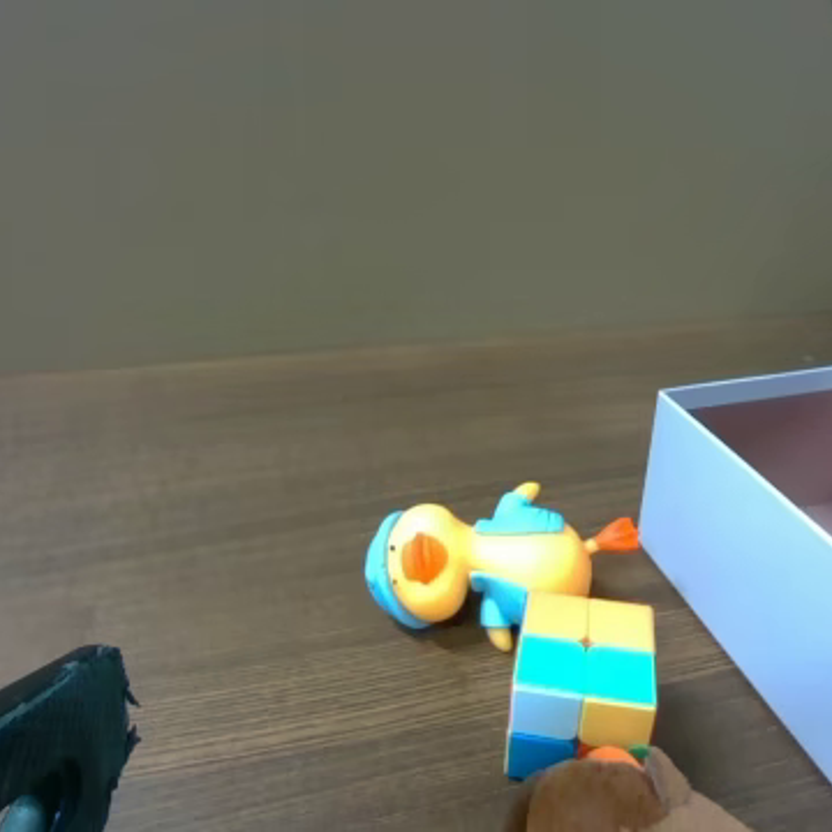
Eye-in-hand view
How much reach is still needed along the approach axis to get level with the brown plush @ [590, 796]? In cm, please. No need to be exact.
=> 7
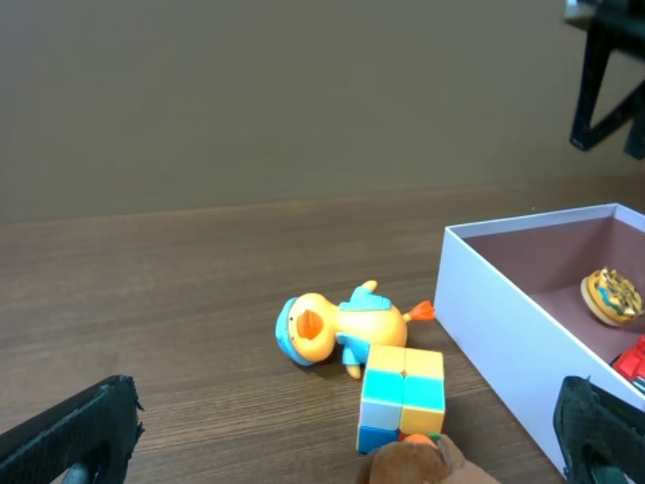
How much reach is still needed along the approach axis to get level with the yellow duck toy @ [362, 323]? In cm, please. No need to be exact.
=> 20
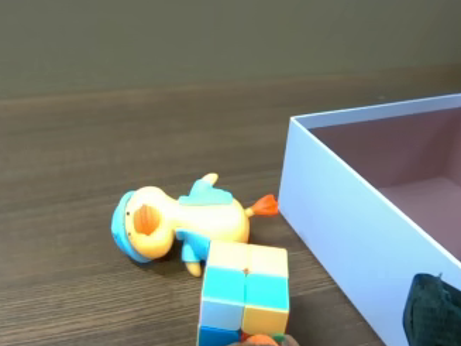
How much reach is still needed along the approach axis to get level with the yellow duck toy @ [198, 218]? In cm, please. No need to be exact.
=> 20
